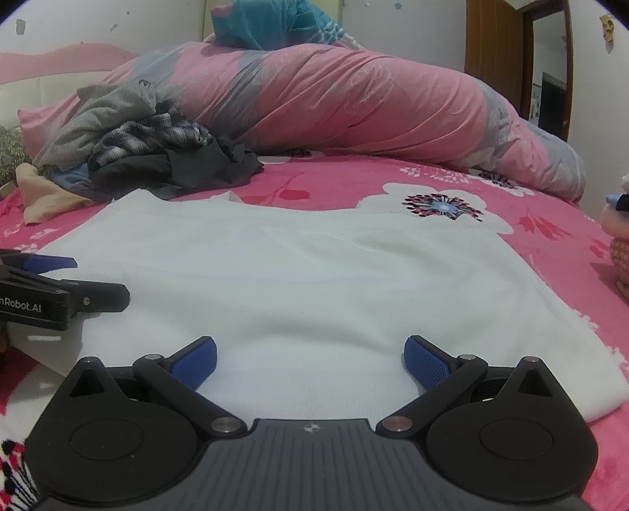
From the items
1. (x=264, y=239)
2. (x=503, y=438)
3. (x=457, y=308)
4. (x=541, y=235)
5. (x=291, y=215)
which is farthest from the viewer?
(x=541, y=235)

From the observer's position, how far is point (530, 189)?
64.9 cm

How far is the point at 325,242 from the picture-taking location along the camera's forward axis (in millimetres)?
253

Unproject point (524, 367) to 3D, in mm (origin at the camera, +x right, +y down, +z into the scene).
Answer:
(64, 29, 68)

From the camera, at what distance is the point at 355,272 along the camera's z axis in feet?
0.691

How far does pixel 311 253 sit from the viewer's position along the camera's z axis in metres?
0.236

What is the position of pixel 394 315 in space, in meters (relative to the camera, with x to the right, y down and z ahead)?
(0.048, 0.026, 0.165)

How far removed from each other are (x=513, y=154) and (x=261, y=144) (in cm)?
67.2

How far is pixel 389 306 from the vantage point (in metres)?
0.171

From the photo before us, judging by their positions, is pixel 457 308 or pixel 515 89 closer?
pixel 457 308

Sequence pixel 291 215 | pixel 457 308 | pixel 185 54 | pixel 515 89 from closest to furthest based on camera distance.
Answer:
pixel 457 308 < pixel 291 215 < pixel 185 54 < pixel 515 89

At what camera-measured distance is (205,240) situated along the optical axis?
0.826 ft

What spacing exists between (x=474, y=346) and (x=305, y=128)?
0.587m

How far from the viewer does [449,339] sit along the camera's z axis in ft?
0.468

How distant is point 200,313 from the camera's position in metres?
0.162

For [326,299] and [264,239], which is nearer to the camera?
[326,299]

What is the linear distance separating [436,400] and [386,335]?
0.091 m

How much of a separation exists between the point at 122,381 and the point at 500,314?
188 millimetres

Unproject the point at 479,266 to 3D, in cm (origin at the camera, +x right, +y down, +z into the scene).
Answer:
(13.2, -0.3, 20.5)

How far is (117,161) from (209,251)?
0.312 m

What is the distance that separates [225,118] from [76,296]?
55.2 centimetres

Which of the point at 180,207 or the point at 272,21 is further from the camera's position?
the point at 272,21

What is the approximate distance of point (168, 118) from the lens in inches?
18.25
